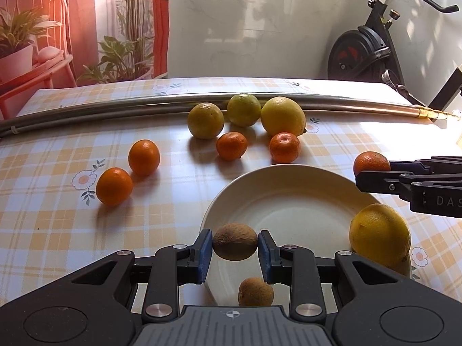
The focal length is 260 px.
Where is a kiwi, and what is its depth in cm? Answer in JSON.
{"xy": [235, 241], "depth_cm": 14.1}
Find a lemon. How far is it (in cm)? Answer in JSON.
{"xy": [379, 234], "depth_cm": 18.3}
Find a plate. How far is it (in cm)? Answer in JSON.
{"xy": [293, 194], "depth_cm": 26.3}
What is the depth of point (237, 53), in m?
1.374
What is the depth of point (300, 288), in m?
0.072
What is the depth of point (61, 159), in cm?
27.2
